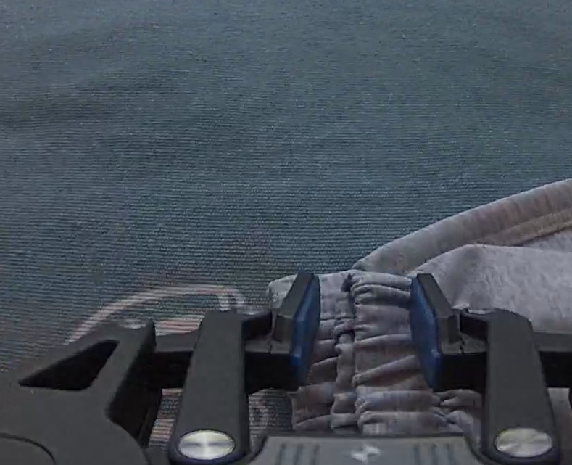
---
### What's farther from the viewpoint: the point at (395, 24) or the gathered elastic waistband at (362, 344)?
The point at (395, 24).

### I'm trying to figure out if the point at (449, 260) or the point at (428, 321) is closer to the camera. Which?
The point at (428, 321).

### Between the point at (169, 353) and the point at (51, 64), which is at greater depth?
The point at (51, 64).

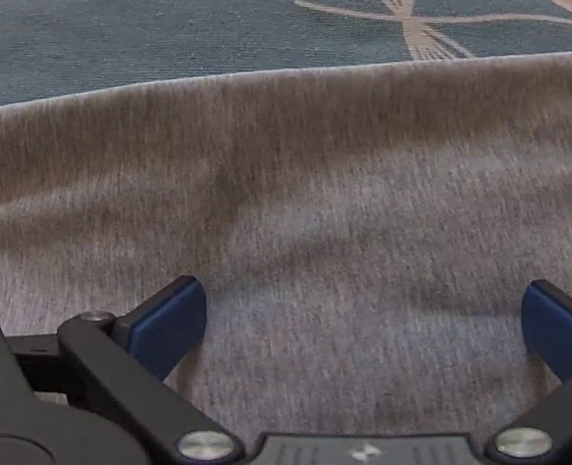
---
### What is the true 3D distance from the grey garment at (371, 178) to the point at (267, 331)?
About 5.9 cm.

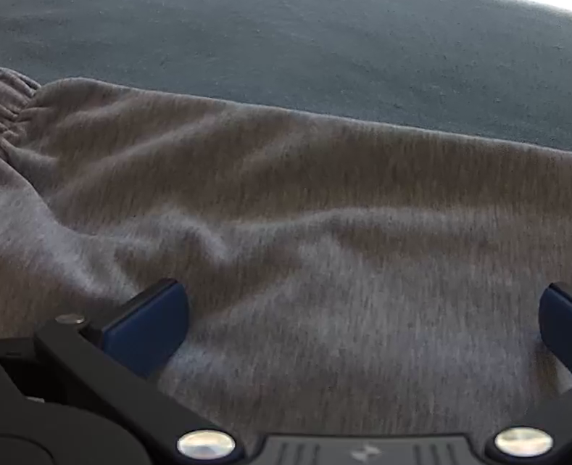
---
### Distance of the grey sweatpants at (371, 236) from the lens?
About 17.0 cm.

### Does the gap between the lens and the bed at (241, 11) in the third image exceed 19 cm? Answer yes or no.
Yes.

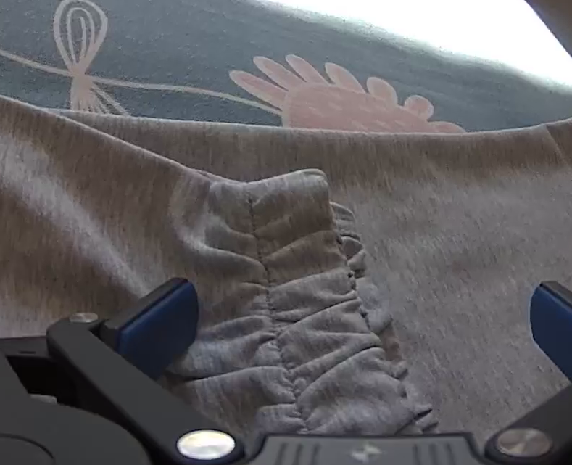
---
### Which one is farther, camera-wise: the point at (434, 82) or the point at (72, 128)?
The point at (434, 82).

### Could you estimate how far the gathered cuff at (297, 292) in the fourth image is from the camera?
About 17.5 cm.

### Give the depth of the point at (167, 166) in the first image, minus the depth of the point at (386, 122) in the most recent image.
-7.2 cm.

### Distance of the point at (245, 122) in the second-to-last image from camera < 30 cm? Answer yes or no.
Yes.

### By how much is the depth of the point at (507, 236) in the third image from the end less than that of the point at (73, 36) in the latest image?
6.6 cm.

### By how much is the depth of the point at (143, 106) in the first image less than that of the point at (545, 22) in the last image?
34.7 cm.

